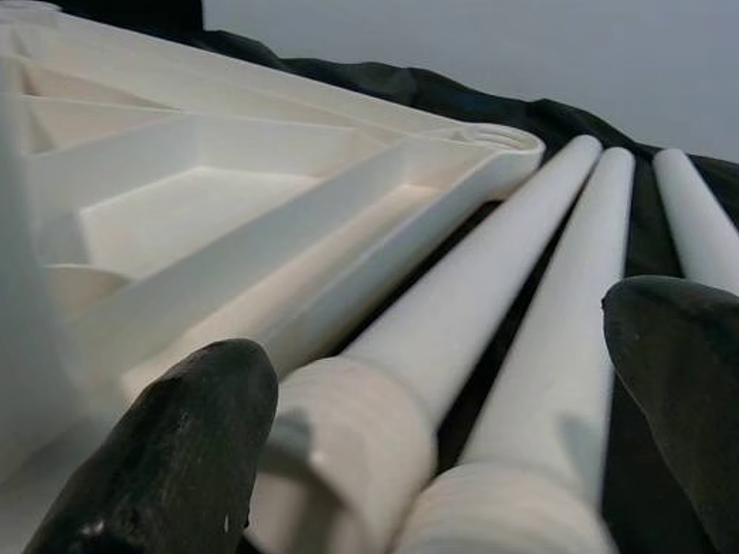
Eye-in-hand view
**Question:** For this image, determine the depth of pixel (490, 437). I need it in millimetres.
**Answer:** About 137 mm.

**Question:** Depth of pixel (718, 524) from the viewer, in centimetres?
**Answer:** Pixel (718, 524) sits about 7.1 cm away.

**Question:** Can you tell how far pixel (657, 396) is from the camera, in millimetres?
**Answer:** About 85 mm.

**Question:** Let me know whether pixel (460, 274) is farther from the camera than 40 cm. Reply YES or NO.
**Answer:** NO

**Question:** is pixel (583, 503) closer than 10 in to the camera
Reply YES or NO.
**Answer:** YES

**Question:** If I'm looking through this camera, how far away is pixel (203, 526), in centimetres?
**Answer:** Roughly 7.2 cm.

